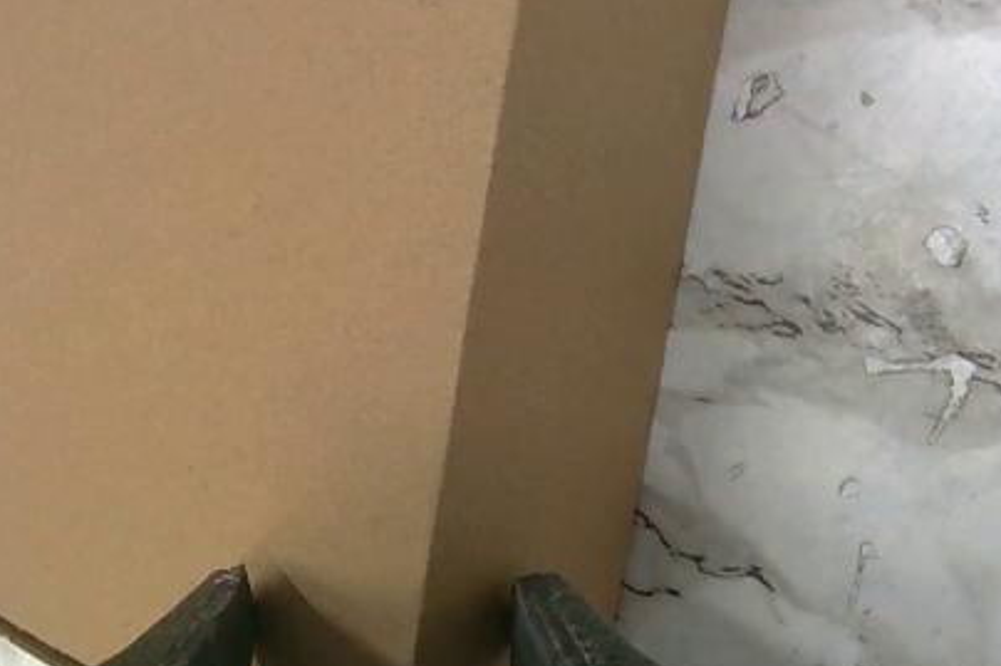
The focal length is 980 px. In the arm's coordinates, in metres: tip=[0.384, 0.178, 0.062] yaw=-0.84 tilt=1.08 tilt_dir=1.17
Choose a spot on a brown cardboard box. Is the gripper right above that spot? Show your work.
Brown cardboard box: pixel (291, 179)
Going straight down, the gripper lands at: (386, 589)
Offset right in the image: about -0.008 m
Offset up in the image: about 0.062 m
Image right, in the arm's axes = (cos(yaw), sin(yaw)) = (cos(-0.84), sin(-0.84)) = (0.667, -0.745)
Image up, in the arm's axes = (-sin(yaw), cos(yaw)) = (0.745, 0.667)
Move = offset right * image right + offset up * image up = -0.008 * (0.667, -0.745) + 0.062 * (0.745, 0.667) = (0.041, 0.047) m
Goal = tip + move = (0.384, 0.178) + (0.041, 0.047) = (0.425, 0.225) m
Length of the move = sqrt(0.041^2 + 0.047^2) = 0.062 m
Lined up (within 0.02 m)? 0.062 >= 0.02, so no
